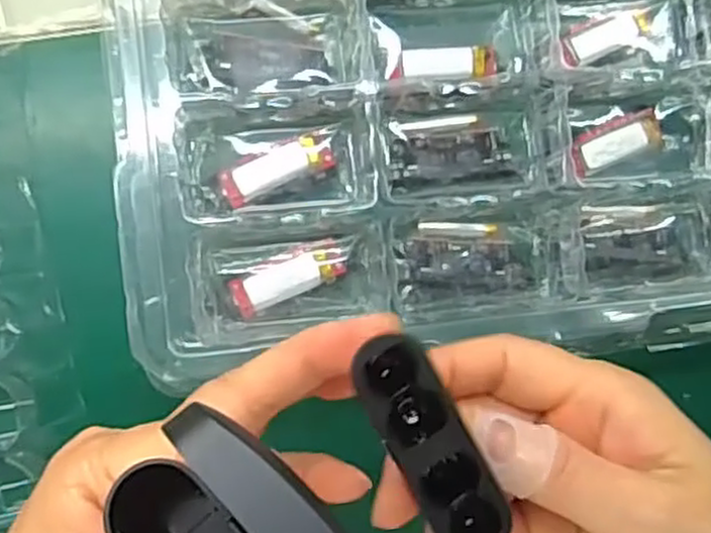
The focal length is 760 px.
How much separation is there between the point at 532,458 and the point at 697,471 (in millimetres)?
46

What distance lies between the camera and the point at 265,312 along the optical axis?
29.5 cm

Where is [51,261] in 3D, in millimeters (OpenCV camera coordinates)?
(-122, -2, 309)

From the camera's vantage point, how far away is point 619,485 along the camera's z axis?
0.20 meters

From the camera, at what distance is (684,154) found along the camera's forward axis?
0.31m

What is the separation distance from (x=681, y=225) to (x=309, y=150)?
0.16m

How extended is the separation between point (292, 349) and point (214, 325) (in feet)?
0.28

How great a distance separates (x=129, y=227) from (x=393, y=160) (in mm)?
112

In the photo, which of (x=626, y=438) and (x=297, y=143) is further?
(x=297, y=143)

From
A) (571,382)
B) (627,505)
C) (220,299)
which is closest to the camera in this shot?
(627,505)

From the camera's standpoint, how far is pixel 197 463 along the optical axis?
0.15m

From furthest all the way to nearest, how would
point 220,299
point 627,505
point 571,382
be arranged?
point 220,299 > point 571,382 > point 627,505

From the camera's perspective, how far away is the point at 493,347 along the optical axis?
0.23 metres

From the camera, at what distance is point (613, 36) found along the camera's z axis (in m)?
0.31

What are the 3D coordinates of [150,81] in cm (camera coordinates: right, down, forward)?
(-6.8, -6.2, 25.6)

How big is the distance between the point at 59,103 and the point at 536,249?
204 millimetres

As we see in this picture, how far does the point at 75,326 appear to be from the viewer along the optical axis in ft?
1.03

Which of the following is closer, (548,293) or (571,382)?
(571,382)

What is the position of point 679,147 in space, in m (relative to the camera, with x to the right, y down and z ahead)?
(0.134, -0.049, 0.307)

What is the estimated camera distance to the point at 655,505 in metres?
0.20

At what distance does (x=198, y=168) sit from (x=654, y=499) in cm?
19.1

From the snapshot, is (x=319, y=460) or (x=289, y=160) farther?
(x=289, y=160)

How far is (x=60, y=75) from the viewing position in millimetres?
317
